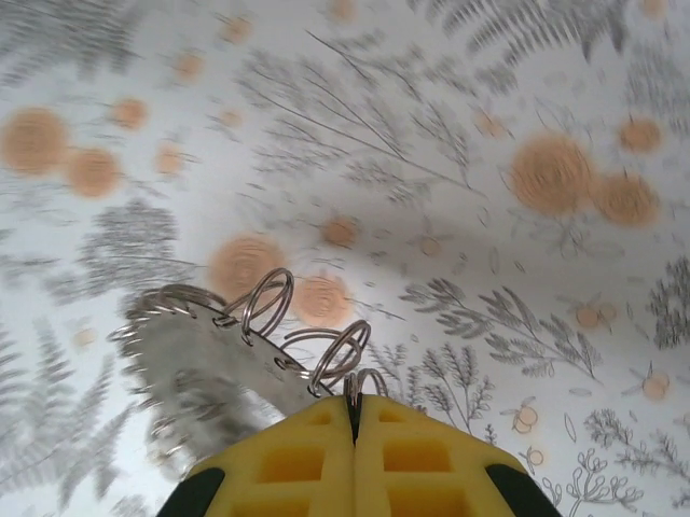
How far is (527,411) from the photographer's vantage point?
21.2cm

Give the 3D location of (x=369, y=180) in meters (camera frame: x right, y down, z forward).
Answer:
(0.012, -0.043, 0.231)

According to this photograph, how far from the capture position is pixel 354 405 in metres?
0.084

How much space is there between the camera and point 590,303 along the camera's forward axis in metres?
0.219

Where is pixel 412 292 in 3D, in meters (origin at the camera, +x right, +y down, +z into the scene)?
(0.034, 0.018, 0.222)

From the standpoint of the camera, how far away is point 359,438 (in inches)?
2.82

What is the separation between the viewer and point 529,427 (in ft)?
0.693

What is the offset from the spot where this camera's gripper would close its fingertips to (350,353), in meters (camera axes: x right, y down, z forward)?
(0.000, 0.014, 0.124)

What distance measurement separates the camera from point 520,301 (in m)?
0.220

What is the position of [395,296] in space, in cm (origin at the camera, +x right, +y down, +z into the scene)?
(2.5, 2.0, 22.2)

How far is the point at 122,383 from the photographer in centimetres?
21.7

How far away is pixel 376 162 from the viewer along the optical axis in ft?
0.762

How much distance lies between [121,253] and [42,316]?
0.173ft

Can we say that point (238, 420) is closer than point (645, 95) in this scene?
Yes

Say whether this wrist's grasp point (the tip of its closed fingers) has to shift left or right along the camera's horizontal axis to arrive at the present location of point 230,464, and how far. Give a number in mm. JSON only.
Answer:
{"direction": "left", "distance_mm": 20}

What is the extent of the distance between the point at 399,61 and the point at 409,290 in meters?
0.131

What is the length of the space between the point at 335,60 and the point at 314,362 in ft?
0.555

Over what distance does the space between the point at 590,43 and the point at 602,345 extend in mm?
171

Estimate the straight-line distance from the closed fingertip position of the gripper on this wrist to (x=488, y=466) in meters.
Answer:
0.037

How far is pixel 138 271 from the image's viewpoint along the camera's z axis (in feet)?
0.740

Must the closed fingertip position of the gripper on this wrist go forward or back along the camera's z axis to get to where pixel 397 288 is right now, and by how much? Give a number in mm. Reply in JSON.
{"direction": "forward", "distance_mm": 129}

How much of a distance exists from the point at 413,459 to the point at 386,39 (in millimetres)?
235

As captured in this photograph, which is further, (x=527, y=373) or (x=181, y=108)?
(x=181, y=108)

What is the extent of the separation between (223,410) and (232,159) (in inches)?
5.27
